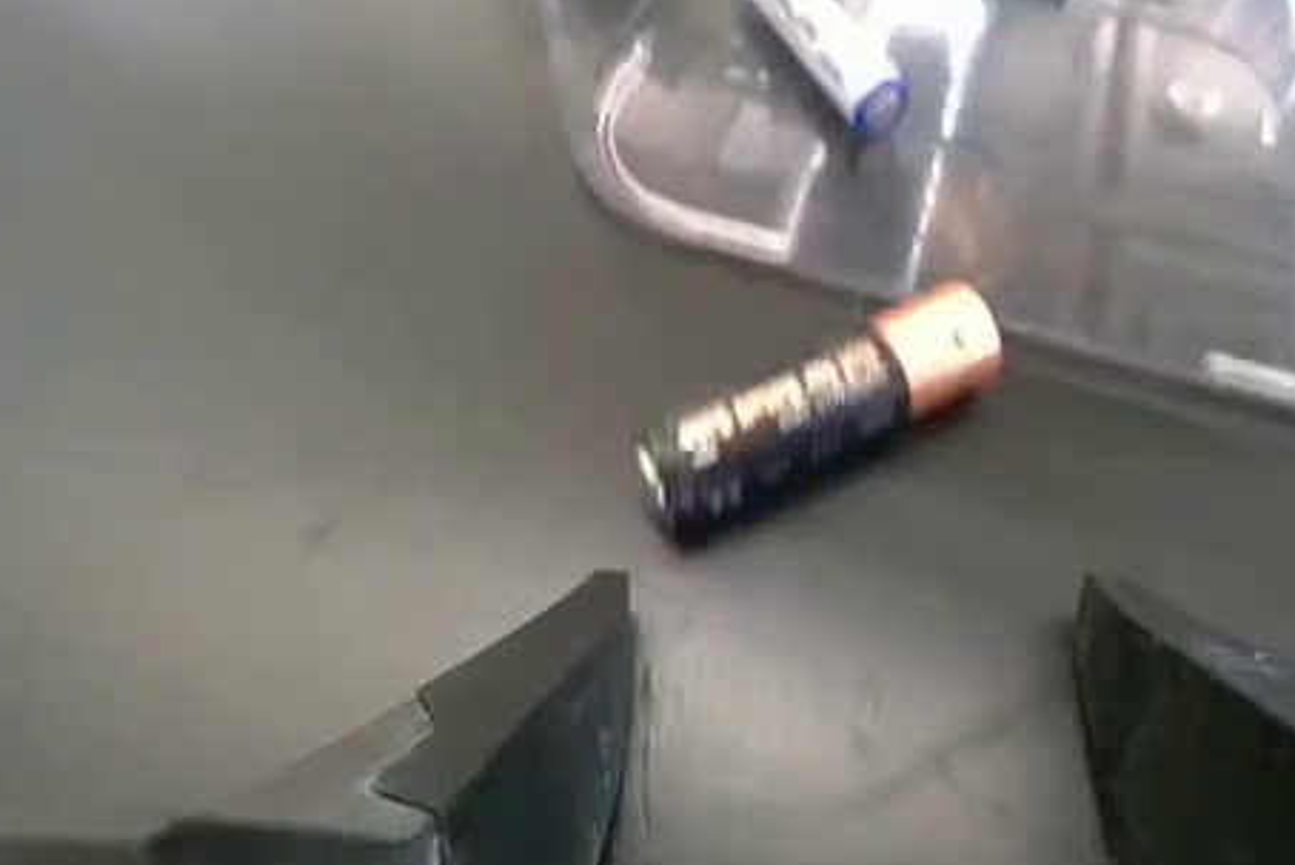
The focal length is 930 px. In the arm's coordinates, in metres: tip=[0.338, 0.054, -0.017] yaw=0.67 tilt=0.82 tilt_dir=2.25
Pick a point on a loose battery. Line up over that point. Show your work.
Loose battery: pixel (820, 415)
Going straight down, the gripper lands at: (841, 631)
Offset right in the image ≈ -0.004 m
Offset up in the image ≈ 0.025 m
Image right, in the arm's axes = (cos(yaw), sin(yaw)) = (cos(0.67), sin(0.67)) = (0.784, 0.621)
Image up, in the arm's axes = (-sin(yaw), cos(yaw)) = (-0.621, 0.784)
Move = offset right × image right + offset up × image up = -0.004 × (0.784, 0.621) + 0.025 × (-0.621, 0.784) = (-0.019, 0.017) m
Target = tip + move = (0.338, 0.054) + (-0.019, 0.017) = (0.319, 0.071) m
Length of the move = √((-0.019)² + 0.017²) = 0.025 m
Lined up already (within 0.02 m)? 0.025 ≥ 0.02, so no
